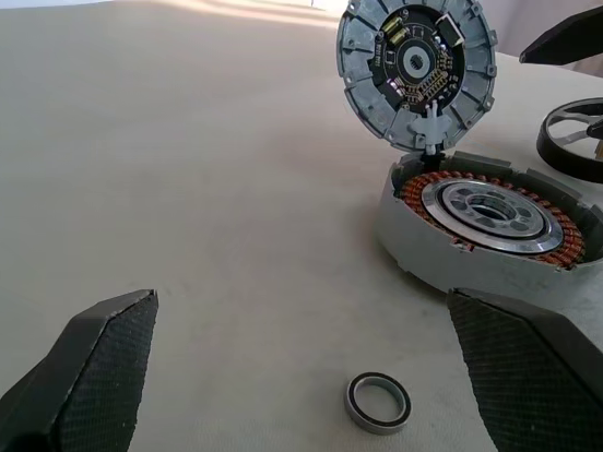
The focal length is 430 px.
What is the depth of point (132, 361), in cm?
8.4
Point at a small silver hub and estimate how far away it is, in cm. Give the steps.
Pixel: (485, 213)
Endpoints: (423, 195), (563, 238)
Apparent size = √((563 − 423)² + (238 − 195)²) = 146 px
True size ≈ 6.1 cm
Depth = focal length × true size / apparent size = 430 × 6.1 / 146 = 18.0 cm
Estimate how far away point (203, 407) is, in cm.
12.8
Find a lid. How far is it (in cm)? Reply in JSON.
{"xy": [416, 59], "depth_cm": 21.8}
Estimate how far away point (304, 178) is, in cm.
24.7
